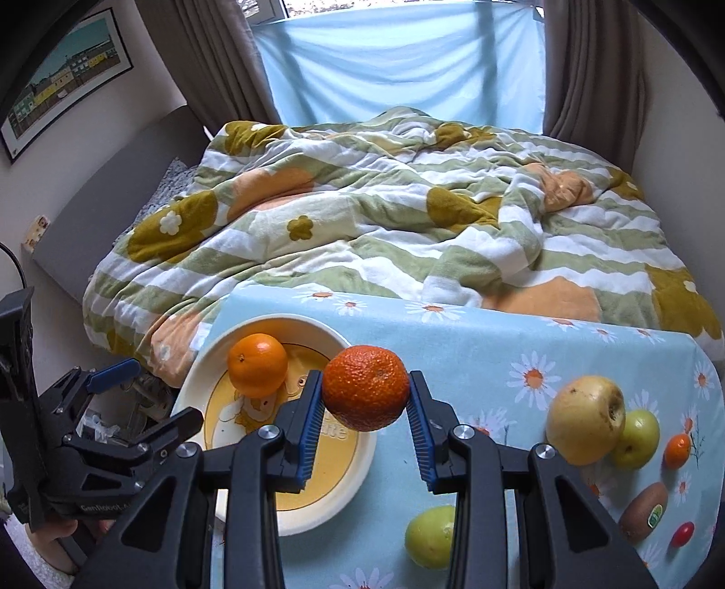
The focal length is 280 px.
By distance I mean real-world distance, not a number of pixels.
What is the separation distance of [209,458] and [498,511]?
78 mm

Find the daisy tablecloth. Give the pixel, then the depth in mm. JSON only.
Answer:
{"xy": [476, 345], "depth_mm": 240}

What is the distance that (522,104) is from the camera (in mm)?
864

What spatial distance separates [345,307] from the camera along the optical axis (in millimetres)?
293

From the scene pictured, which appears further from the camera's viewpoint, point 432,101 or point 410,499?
point 432,101

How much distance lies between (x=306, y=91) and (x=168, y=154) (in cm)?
75.0

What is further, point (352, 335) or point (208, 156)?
point (208, 156)

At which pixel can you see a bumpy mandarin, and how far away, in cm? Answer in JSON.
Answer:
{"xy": [365, 388], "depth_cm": 9.9}

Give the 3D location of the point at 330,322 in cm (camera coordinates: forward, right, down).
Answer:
(28.4, -3.4, 1.3)

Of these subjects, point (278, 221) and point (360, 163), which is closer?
point (278, 221)

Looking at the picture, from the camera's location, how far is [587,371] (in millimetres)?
197

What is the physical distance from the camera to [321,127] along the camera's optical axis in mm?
1021

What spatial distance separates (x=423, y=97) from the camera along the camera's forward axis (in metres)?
0.98

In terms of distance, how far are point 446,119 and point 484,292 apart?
109.0 centimetres

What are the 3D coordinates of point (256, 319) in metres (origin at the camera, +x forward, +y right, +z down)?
(0.257, -0.103, 0.009)

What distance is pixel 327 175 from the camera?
28.71 inches

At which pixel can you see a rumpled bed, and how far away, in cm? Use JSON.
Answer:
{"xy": [363, 204], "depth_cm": 61.1}

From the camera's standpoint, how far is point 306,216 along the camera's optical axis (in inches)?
24.55

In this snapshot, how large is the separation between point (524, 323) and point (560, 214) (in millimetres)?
529

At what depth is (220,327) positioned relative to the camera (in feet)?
1.02
